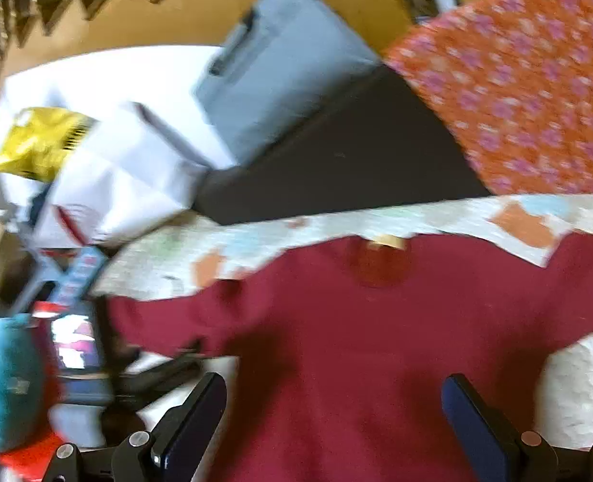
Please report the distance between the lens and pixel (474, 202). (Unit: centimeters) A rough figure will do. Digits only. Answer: 43
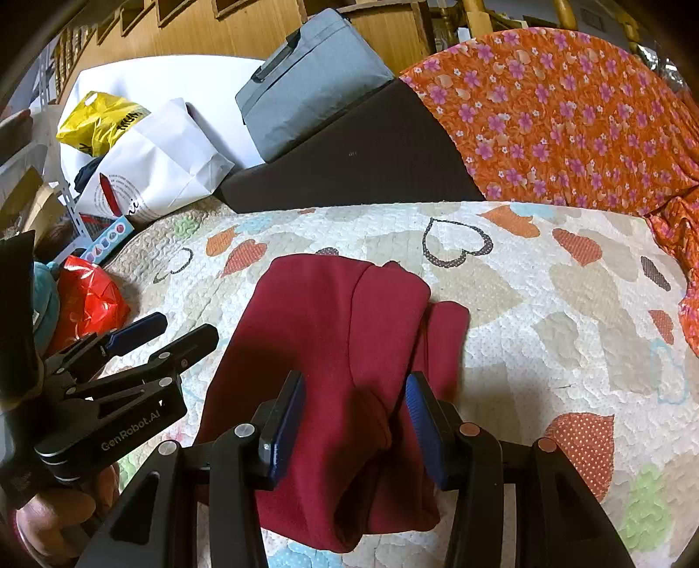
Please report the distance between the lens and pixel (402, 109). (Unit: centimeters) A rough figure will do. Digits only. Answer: 38
